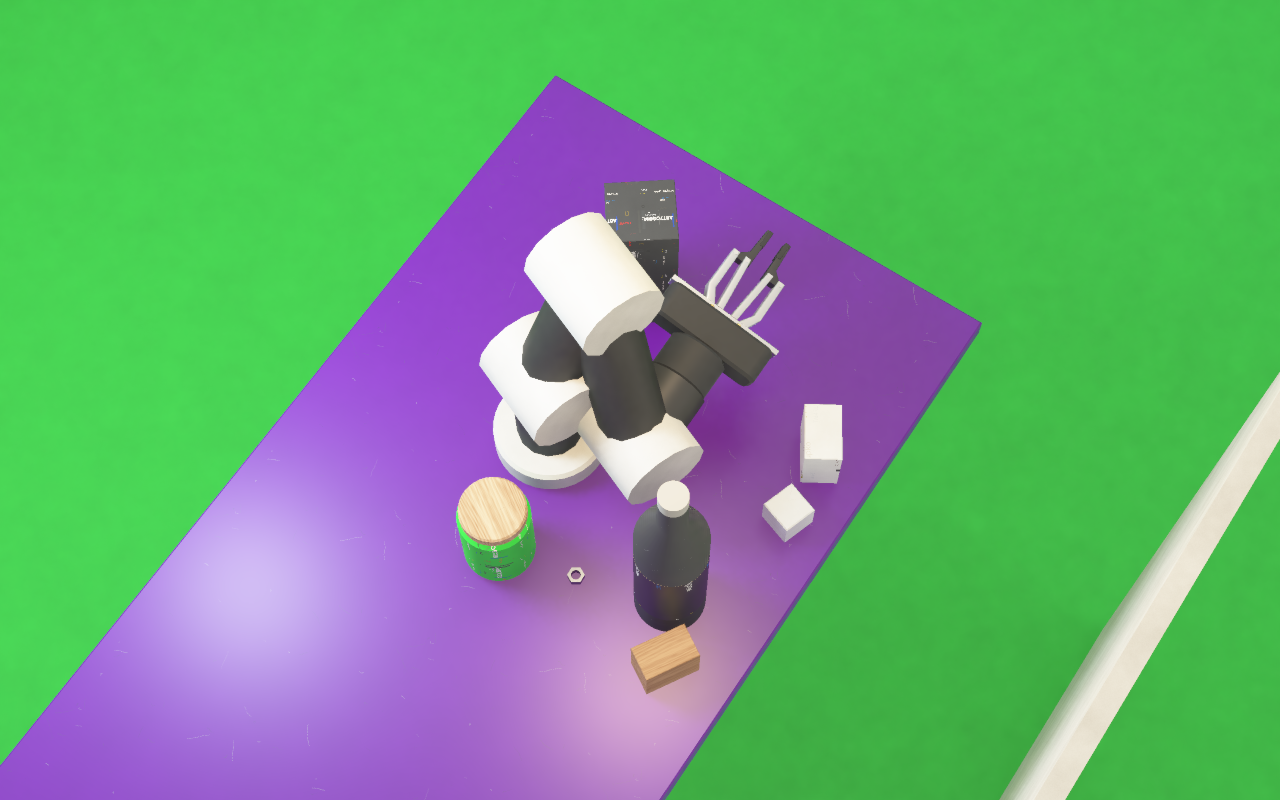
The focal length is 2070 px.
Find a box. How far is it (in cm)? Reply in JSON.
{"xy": [821, 443], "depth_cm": 217.0}
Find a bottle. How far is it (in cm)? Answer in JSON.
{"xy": [671, 560], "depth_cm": 197.6}
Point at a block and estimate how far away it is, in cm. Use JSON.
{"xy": [665, 658], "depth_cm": 209.4}
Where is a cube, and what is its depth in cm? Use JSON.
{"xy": [788, 512], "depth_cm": 217.2}
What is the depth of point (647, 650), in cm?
209.7
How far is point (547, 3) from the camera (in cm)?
324.4
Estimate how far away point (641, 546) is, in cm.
198.8
